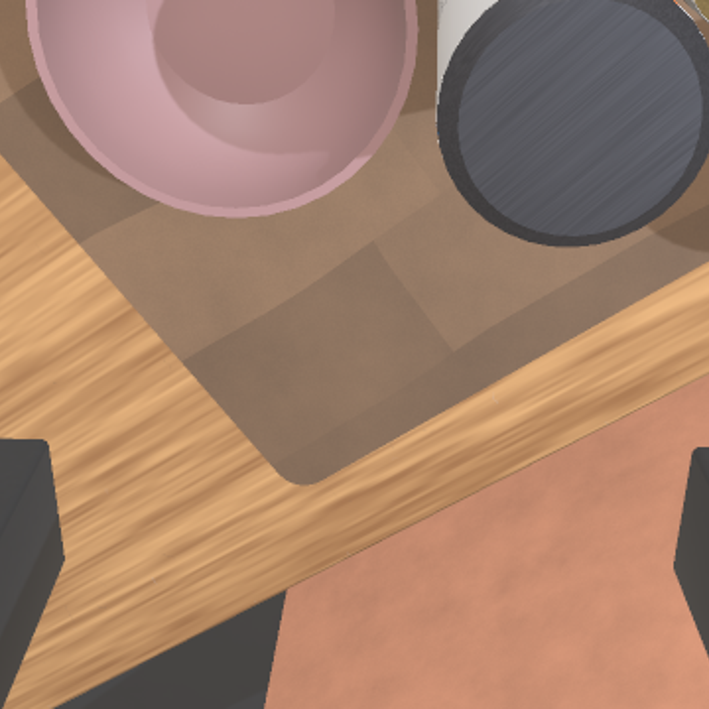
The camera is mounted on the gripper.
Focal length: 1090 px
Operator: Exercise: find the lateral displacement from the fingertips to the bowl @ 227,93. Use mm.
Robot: left by 45 mm
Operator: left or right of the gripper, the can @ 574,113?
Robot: right
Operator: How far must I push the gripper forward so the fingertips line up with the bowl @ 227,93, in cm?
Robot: around 24.6 cm
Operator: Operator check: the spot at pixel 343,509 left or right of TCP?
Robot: left
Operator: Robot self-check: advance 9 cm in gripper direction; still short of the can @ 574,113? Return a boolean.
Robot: true
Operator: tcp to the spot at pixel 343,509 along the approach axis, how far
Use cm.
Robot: around 25.3 cm
